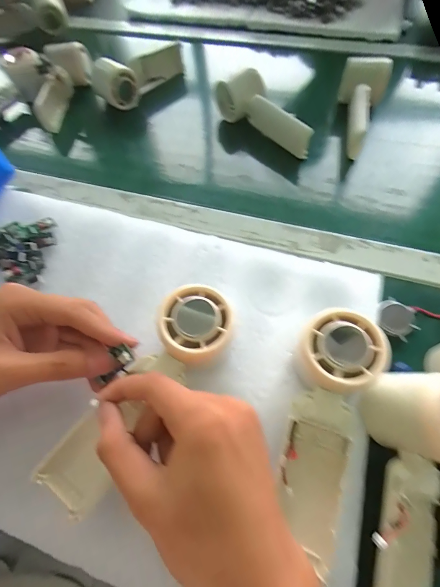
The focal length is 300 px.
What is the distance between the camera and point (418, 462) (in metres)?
0.198

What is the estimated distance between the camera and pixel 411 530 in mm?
197

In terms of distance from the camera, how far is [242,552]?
0.132 metres

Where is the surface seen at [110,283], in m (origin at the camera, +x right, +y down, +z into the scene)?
(-0.106, -0.009, 0.288)

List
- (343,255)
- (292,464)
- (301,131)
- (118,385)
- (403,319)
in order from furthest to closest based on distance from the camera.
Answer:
(301,131) → (343,255) → (403,319) → (292,464) → (118,385)

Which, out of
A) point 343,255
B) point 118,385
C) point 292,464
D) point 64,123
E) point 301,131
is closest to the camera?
point 118,385

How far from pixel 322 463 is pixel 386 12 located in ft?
2.689

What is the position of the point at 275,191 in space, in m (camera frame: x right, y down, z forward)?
(0.117, -0.217, 0.637)

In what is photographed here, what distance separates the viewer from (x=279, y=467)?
20.0cm

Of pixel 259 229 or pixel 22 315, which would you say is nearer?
pixel 22 315

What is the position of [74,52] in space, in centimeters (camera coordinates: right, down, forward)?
(-24.4, -40.3, 50.1)

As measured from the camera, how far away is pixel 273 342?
25.9 centimetres

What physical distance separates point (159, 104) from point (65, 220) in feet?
1.102

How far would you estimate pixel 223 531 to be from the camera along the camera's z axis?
132 millimetres

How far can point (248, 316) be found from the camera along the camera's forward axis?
0.272m

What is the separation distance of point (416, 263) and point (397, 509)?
230mm

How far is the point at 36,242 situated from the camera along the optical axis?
30.4 centimetres

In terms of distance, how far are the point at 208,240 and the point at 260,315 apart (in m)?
0.093

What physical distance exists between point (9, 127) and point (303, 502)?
0.710 m

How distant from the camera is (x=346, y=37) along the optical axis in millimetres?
556

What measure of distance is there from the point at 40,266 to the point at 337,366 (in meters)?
0.275

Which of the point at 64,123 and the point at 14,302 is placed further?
the point at 64,123
